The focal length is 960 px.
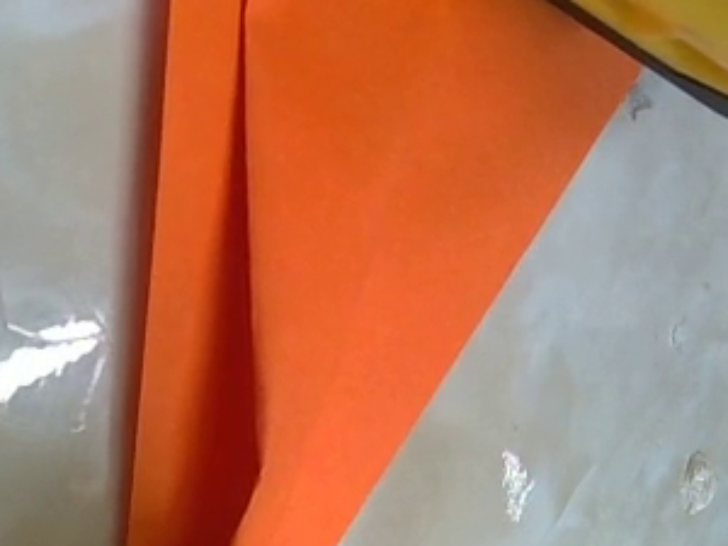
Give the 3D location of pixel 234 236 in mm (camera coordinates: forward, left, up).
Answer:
(88, 12, 3)

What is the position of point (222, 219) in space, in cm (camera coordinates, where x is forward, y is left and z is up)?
(8.7, 1.3, 0.5)

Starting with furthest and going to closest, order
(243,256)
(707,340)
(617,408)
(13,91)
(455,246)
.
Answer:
(707,340) → (617,408) → (455,246) → (243,256) → (13,91)

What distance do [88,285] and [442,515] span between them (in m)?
0.072

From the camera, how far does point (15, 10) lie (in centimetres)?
6.8

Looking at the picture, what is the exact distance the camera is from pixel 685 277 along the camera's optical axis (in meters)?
0.195

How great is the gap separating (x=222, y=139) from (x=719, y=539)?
0.200 metres

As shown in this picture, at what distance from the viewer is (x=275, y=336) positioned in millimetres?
95

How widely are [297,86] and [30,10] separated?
29 mm

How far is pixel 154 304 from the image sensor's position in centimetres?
8.3

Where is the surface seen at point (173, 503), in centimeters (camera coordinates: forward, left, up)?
(8.8, 1.8, -2.2)

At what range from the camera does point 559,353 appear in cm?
15.5

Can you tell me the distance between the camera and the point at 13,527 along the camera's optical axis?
76 mm

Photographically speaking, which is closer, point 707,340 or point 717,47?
point 717,47

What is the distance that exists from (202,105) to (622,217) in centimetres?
10.0

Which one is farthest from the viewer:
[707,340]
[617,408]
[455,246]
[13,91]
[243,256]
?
[707,340]

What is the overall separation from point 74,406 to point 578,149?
91 mm

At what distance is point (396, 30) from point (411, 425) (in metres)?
0.049

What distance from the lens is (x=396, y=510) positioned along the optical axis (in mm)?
123

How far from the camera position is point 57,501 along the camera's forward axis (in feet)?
0.258

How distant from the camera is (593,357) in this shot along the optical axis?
16.5 centimetres

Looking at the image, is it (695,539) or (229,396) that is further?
(695,539)

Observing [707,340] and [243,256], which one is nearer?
[243,256]
